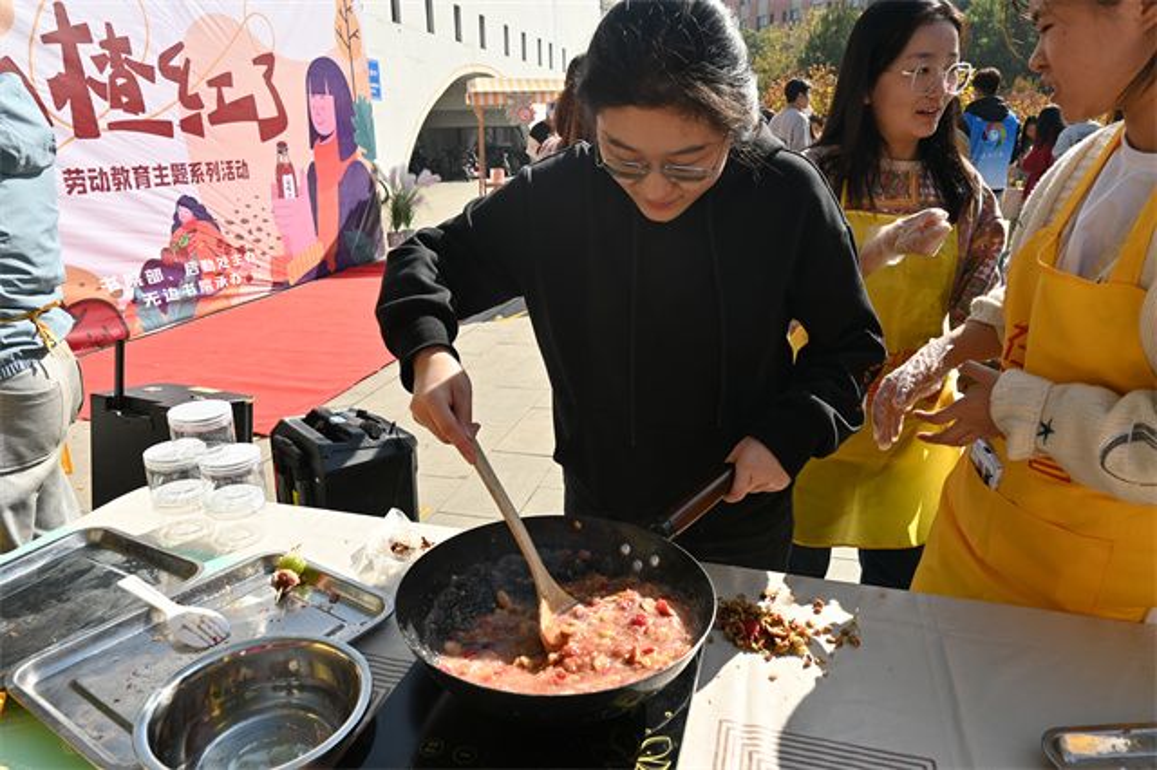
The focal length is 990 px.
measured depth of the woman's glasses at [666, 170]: 1039 mm
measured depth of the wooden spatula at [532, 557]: 1020 mm
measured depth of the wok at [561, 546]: 1110 mm
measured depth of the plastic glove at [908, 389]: 1227 mm
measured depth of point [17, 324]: 1731 mm
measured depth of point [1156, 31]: 954 mm
